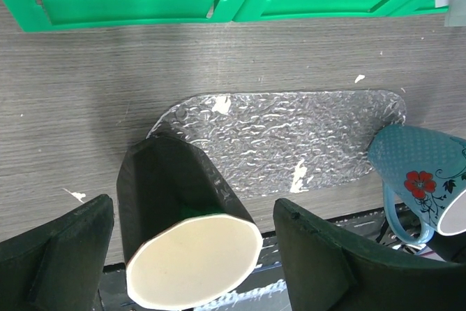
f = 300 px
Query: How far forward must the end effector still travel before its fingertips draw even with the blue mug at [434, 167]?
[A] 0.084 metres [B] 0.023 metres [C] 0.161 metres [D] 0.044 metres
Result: A
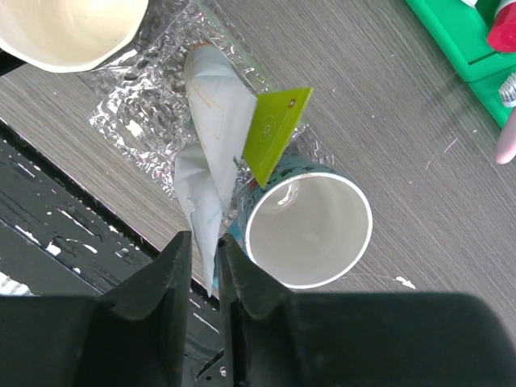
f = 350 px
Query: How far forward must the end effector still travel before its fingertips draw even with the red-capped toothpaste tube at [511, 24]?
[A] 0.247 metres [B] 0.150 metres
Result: B
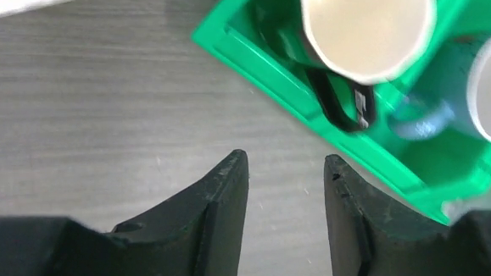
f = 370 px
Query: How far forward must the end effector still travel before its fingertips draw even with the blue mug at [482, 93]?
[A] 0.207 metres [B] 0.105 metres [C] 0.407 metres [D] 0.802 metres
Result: B
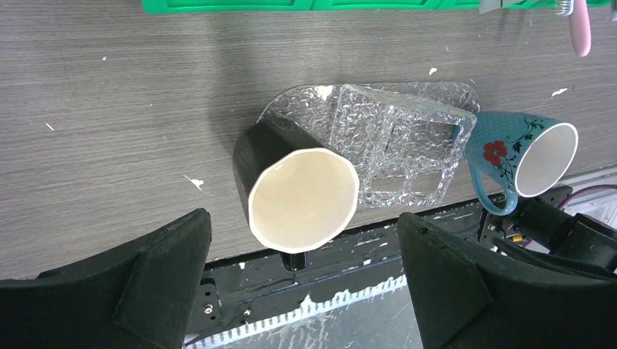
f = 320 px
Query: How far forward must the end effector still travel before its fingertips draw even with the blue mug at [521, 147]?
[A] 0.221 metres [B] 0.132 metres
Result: B
